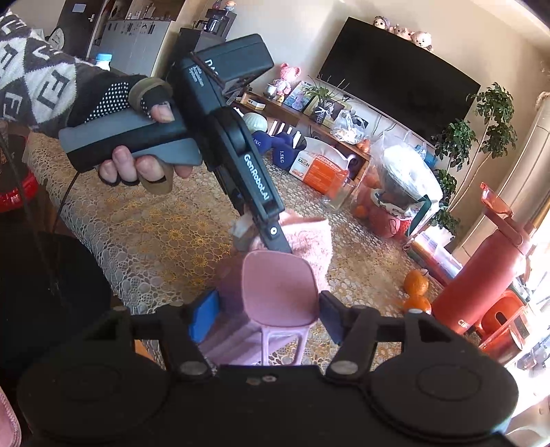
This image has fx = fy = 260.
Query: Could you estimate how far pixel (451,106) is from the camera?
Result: Estimated at 131.1 centimeters.
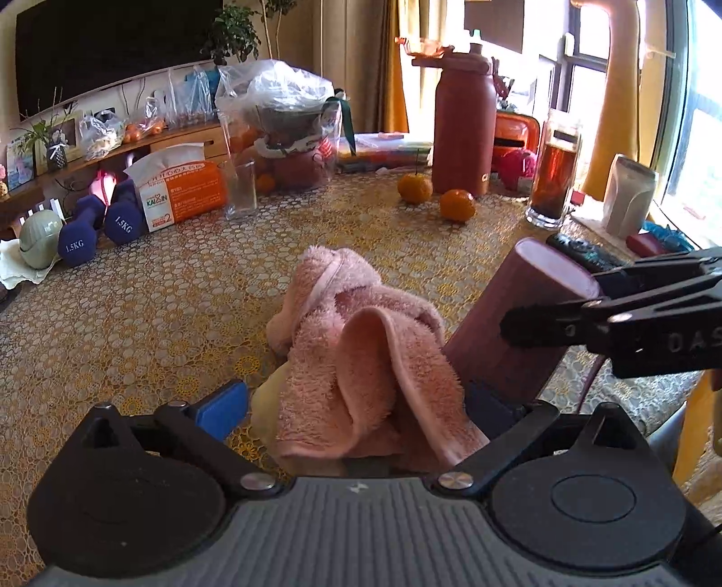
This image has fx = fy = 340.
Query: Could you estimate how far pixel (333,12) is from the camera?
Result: Estimated at 123.3 centimeters.
